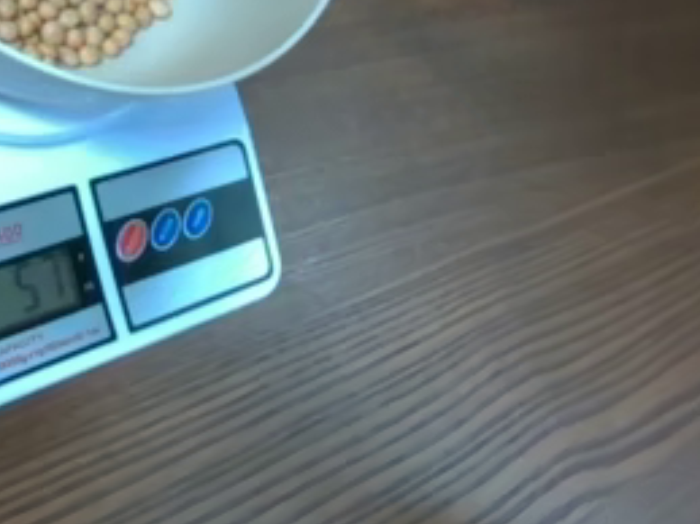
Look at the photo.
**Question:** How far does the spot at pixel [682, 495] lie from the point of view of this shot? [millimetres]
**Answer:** 526

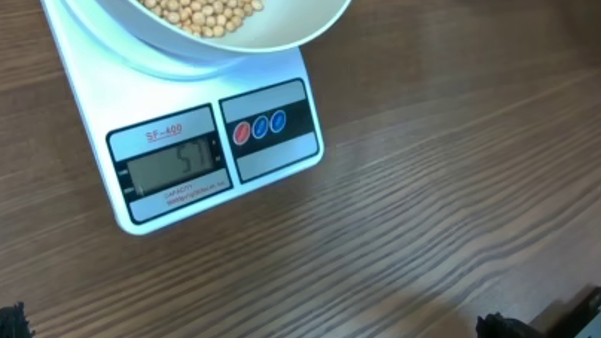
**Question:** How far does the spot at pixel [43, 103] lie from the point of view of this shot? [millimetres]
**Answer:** 259

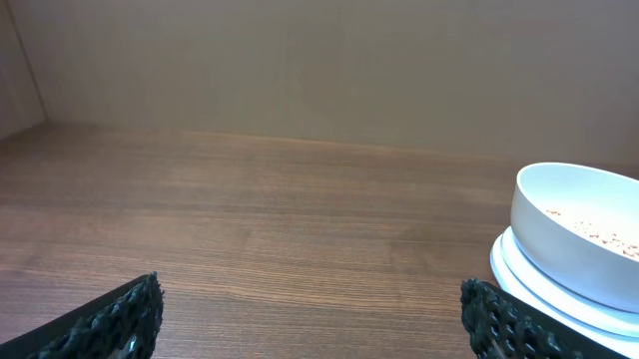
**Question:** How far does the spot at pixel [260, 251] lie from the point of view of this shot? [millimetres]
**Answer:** 348

